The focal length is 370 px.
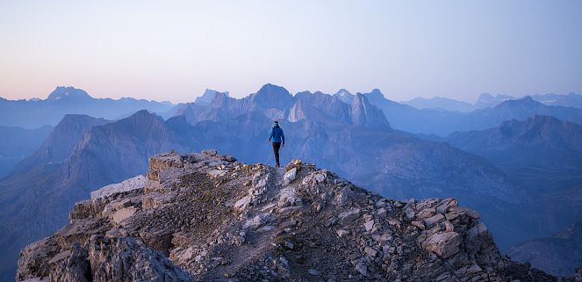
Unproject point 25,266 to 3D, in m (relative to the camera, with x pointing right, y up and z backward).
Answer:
(-15.91, -7.55, -22.45)

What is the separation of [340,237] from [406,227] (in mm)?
3137

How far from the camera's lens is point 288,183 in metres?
20.8

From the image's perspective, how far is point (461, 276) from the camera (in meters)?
15.0

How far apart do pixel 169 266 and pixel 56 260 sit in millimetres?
12591

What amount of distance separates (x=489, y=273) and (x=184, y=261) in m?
12.4

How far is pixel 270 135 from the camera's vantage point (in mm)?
25877

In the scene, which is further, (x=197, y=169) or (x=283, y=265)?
(x=197, y=169)

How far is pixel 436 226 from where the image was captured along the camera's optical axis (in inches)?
663

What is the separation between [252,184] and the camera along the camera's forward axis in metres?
21.1

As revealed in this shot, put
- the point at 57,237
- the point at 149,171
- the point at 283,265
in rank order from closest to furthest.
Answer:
the point at 283,265, the point at 57,237, the point at 149,171

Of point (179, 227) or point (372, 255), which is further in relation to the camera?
point (179, 227)

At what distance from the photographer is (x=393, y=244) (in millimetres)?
16133

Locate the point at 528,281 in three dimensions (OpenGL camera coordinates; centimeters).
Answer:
(929, -549, -1459)

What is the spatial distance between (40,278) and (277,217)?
39.7ft

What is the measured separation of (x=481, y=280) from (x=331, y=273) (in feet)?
19.2

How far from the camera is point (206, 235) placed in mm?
17627

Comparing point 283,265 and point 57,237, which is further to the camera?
point 57,237

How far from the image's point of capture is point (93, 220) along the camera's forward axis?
2548 cm

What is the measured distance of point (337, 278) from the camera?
14776 millimetres

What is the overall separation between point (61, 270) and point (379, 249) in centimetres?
1191

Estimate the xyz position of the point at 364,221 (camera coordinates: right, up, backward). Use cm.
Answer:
(344, -378, -1746)

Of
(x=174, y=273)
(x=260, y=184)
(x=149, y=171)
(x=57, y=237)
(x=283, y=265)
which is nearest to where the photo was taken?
(x=174, y=273)
